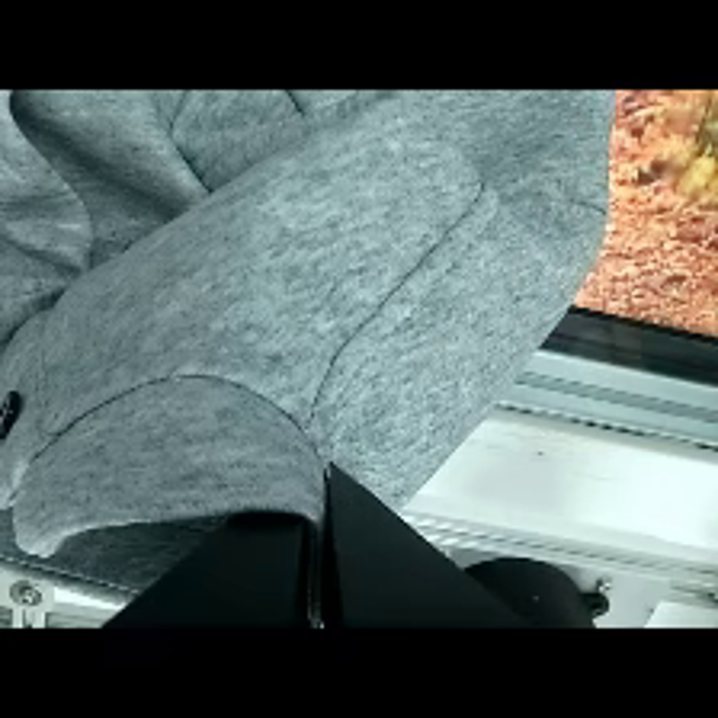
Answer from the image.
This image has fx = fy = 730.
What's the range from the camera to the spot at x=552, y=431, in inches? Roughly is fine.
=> 16 inches
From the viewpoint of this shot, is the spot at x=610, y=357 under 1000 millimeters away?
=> yes
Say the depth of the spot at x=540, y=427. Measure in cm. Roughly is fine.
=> 42 centimeters
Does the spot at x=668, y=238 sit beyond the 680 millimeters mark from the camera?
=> no
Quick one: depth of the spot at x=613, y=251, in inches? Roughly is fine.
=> 15 inches
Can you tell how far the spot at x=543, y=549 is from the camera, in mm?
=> 443 millimeters
